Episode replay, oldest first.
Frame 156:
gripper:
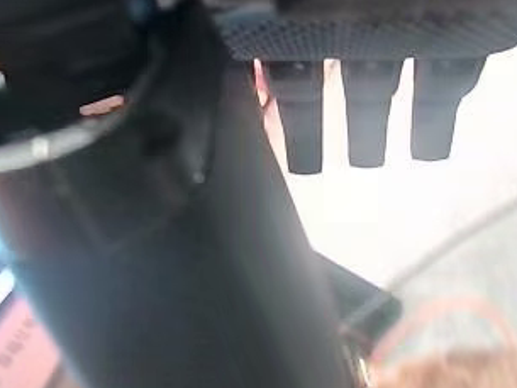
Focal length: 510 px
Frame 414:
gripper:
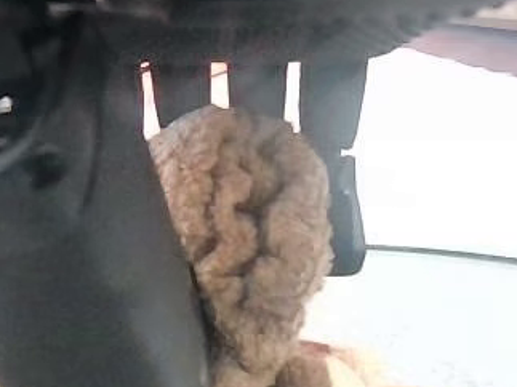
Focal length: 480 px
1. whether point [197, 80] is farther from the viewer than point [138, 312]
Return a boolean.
true
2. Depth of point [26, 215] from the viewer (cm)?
5.0
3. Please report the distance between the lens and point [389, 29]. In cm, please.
6.6
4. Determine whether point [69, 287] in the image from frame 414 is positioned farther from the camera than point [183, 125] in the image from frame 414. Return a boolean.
false
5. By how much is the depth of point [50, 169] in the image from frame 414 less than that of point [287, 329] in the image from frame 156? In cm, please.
2.2
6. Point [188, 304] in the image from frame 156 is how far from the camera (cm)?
6.3
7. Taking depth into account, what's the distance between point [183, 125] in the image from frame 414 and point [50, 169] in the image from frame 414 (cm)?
4.2
